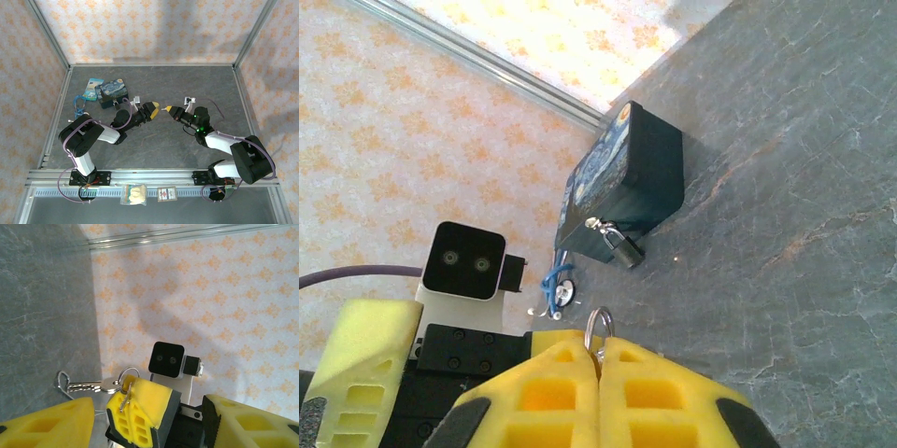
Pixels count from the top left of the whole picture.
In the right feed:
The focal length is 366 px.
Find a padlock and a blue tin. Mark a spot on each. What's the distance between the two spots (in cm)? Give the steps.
Padlock: pixel (623, 248), depth ≈ 41.5 cm
Blue tin: pixel (640, 172), depth ≈ 36.4 cm
Offset across the image ≈ 8.1 cm
Depth offset = 41.5 − 36.4 = 5.1 cm
Total distance = √(offset across the image² + depth offset²) = √(8.1² + 5.1²) = 9.6 cm
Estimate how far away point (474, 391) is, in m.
0.067
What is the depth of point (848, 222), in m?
0.216
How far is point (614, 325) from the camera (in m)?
0.415
